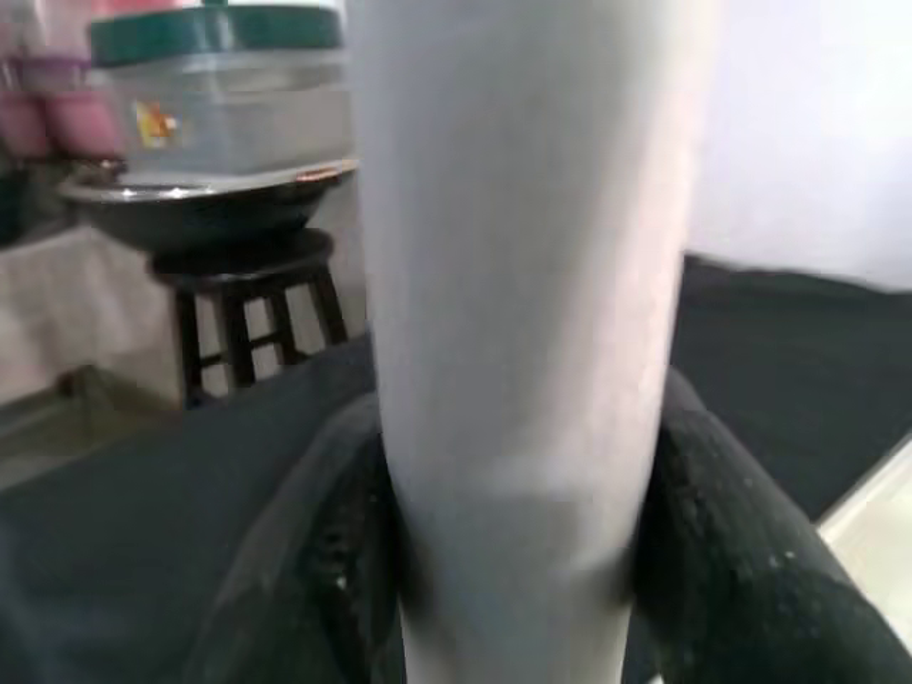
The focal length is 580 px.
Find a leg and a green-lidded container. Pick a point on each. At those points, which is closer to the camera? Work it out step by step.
Leg: pixel (520, 285), depth ≈ 5.3 cm
Green-lidded container: pixel (215, 73), depth ≈ 51.8 cm
Depths: 5.3 < 51.8
Answer: leg
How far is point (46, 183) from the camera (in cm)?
73.5
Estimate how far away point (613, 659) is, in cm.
7.5
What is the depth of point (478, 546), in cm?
6.4
